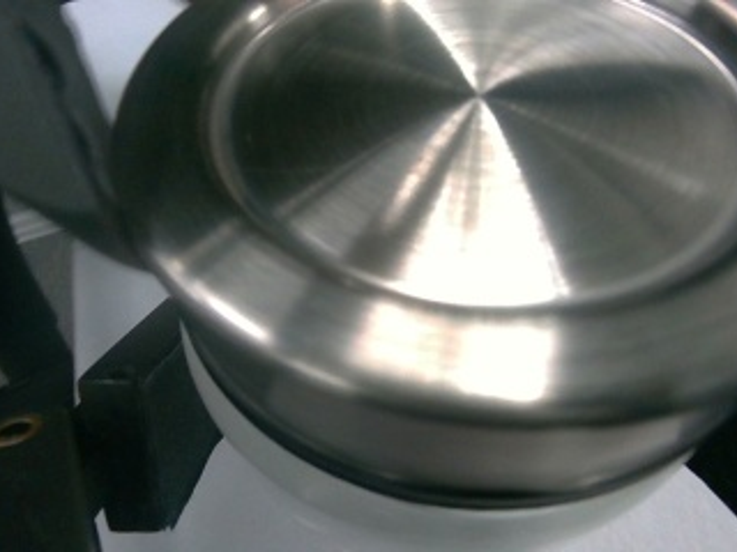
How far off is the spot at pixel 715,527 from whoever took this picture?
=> The range from the camera to the spot at pixel 715,527 is 153 millimeters.
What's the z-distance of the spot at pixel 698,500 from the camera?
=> The photo places the spot at pixel 698,500 at a depth of 158 millimeters.
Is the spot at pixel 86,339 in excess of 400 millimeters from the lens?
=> No
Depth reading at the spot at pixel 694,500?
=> Along the camera's viewing axis, the spot at pixel 694,500 is 158 millimeters out.
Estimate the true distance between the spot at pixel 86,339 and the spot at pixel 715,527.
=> The real-world distance between the spot at pixel 86,339 and the spot at pixel 715,527 is approximately 242 millimeters.
